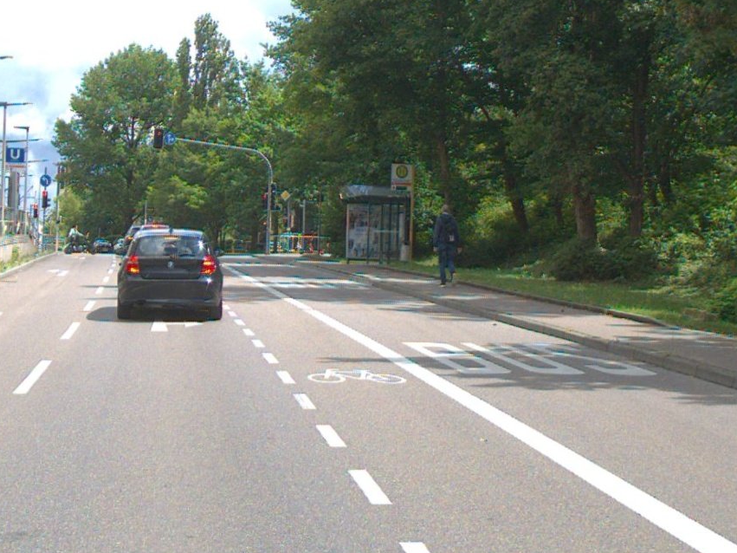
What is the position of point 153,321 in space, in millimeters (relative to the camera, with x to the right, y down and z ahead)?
(-3426, 683, 22175)

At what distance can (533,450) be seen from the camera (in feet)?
32.6

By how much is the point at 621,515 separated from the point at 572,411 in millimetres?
4373

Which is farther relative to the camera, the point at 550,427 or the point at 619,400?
the point at 619,400

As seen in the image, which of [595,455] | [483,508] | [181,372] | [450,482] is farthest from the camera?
[181,372]

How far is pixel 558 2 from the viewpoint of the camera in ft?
112

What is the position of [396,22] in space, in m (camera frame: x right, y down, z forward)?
(0.88, -7.84, 45.48)

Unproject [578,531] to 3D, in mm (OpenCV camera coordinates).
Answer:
(1066, 1239, 7305)

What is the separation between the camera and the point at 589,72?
3311cm

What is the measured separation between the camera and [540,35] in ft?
113

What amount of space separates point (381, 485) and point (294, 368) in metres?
6.85

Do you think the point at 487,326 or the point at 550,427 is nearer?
the point at 550,427

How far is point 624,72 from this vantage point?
3488 cm

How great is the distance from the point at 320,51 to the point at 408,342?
29.7m

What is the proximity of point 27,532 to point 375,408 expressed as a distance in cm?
539

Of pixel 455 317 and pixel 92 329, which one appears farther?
pixel 455 317

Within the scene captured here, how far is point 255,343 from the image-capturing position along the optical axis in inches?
723

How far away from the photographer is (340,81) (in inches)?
1955

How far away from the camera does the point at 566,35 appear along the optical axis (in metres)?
34.3

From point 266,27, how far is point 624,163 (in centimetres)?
2752

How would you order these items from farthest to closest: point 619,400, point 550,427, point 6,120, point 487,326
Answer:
point 6,120
point 487,326
point 619,400
point 550,427

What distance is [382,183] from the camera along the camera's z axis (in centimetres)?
5984

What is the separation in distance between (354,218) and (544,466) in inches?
1785
